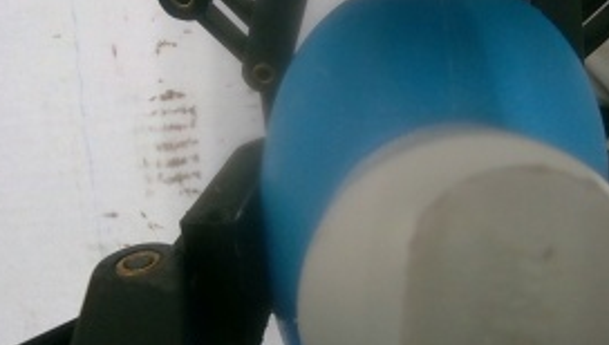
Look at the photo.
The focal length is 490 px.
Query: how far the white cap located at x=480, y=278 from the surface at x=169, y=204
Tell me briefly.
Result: About 317 mm.
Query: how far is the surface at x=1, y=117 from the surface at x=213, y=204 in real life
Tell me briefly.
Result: Best guess: 339 mm.
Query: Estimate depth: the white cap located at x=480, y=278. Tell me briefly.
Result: Looks like 57 mm.
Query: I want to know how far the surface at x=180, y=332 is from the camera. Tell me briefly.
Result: Roughly 64 mm.
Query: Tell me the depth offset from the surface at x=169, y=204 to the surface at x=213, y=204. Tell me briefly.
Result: Approximately -270 mm.
